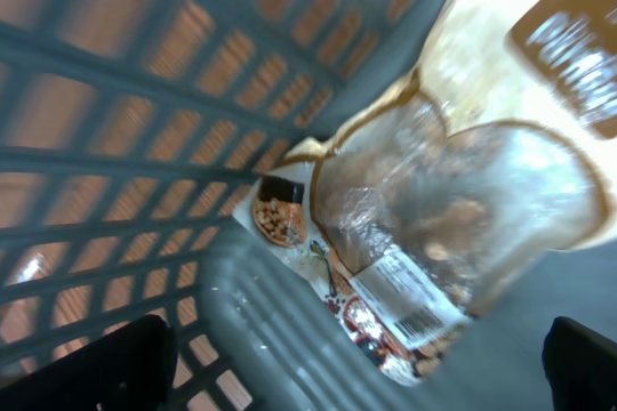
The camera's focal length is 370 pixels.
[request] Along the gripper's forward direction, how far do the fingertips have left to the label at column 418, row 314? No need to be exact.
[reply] The remaining forward travel before the fingers are even with the label at column 418, row 314 is 7 cm.
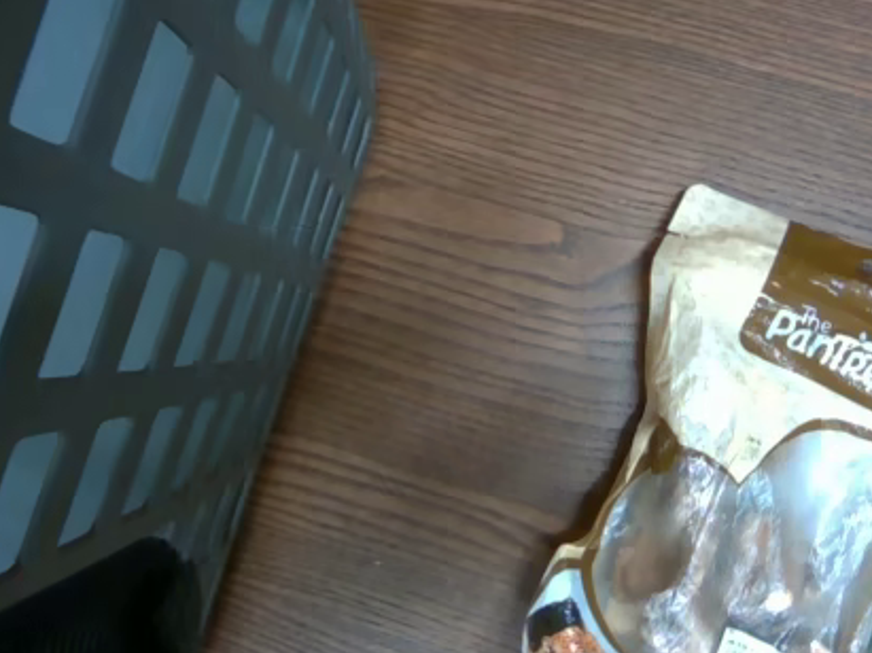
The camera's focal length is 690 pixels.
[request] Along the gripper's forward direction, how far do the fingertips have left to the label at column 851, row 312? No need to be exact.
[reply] The remaining forward travel before the fingers are even with the label at column 851, row 312 is 17 cm.
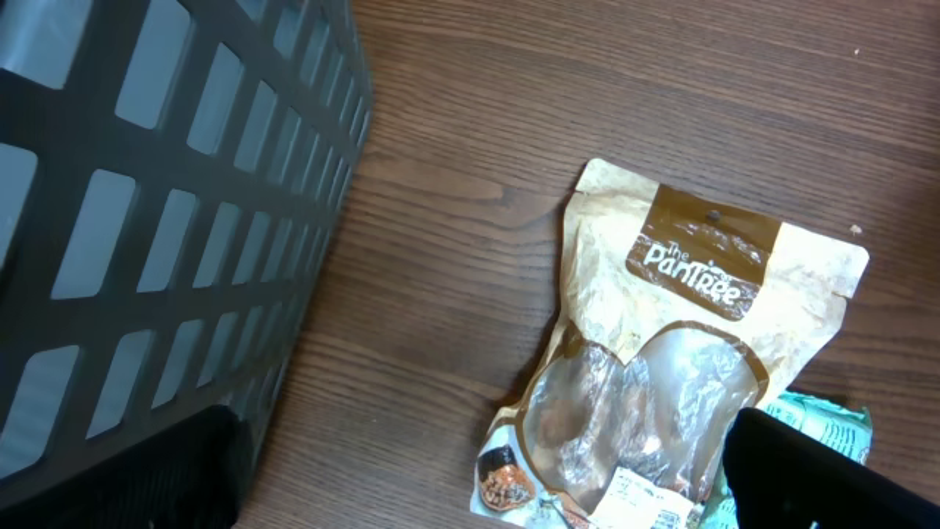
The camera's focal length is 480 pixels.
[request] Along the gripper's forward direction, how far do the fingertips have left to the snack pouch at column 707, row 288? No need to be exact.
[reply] The remaining forward travel before the fingers are even with the snack pouch at column 707, row 288 is 16 cm.
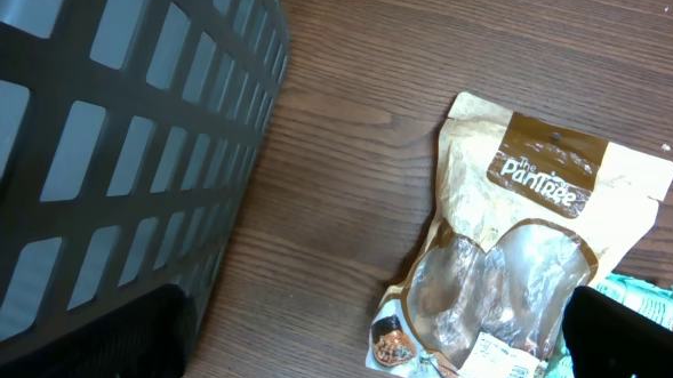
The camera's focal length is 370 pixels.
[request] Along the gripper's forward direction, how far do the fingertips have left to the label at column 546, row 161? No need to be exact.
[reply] The remaining forward travel before the fingers are even with the label at column 546, row 161 is 17 cm.
